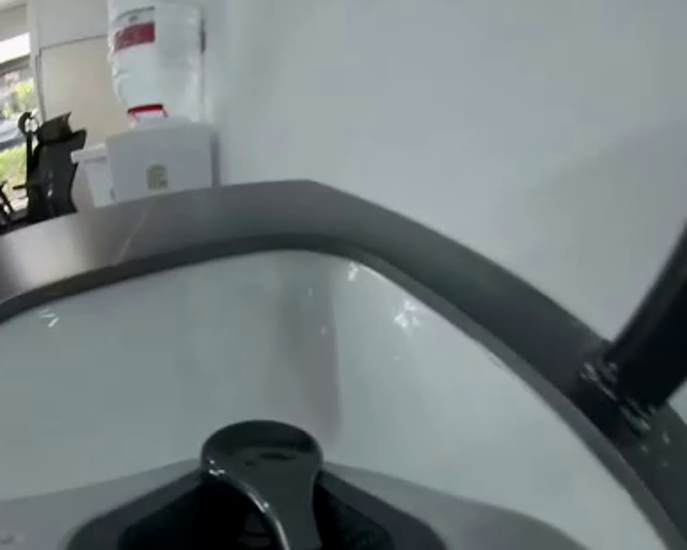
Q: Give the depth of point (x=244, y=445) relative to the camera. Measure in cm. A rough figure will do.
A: 8
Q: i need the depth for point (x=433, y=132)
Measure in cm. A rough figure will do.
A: 25
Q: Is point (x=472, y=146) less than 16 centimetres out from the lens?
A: No
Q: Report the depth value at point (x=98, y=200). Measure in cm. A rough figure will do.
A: 94
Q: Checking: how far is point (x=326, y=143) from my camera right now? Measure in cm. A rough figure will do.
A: 36
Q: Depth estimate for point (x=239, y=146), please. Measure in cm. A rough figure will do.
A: 55
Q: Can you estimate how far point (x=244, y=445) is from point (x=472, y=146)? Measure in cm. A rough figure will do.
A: 26
